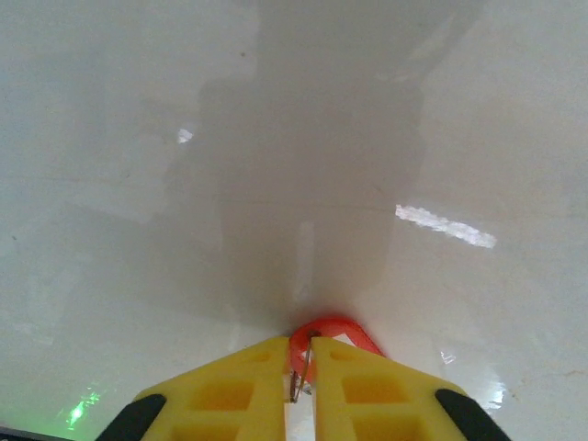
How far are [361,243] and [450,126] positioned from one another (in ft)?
0.101

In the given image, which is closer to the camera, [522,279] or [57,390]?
[522,279]

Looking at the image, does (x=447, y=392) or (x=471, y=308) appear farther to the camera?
(x=471, y=308)

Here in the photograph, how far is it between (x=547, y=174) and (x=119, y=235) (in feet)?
0.303

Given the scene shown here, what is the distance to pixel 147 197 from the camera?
78 mm

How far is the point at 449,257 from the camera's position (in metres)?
0.083

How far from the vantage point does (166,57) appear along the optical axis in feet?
0.204

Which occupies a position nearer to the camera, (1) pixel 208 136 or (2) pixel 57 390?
(1) pixel 208 136

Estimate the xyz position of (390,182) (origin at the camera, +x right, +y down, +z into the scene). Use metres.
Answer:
(0.020, -0.008, 0.073)

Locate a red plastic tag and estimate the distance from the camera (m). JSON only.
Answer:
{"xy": [336, 332], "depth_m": 0.094}

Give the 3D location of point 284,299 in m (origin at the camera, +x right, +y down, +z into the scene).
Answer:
(-0.003, 0.020, 0.092)

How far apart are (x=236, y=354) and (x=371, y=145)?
2.09 inches

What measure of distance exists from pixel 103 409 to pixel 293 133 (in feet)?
0.400

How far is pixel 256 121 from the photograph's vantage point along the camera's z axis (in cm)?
6.8

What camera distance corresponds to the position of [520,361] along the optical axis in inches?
4.03

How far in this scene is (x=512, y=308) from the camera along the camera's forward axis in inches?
3.59

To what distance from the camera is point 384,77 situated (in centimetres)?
6.2

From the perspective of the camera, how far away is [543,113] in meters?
0.065
